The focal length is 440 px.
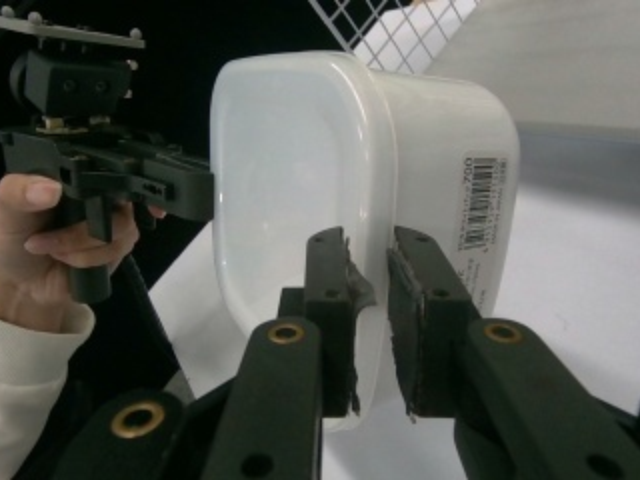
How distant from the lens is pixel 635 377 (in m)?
0.180

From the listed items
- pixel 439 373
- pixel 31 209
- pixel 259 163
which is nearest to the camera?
pixel 439 373

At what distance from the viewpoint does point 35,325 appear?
11.82 inches

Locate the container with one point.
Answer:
(309, 169)

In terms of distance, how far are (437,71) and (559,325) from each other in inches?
10.75

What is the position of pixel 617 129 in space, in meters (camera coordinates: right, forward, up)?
(0.167, 0.238, 0.062)

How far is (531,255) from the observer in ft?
0.801

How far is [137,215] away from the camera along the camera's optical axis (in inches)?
10.45

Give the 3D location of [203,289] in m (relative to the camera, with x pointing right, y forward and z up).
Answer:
(-0.125, 0.470, -0.053)

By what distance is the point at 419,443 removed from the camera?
0.224 meters

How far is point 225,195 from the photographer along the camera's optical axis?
0.203 meters

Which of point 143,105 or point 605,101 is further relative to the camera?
point 143,105

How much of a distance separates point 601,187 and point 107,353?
132.2 centimetres

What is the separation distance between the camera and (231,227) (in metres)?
0.203

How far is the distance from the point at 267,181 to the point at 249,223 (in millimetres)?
25

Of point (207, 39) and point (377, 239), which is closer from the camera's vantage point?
point (377, 239)

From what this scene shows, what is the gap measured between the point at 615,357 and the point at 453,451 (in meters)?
0.086

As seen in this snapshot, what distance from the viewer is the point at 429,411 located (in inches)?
3.15
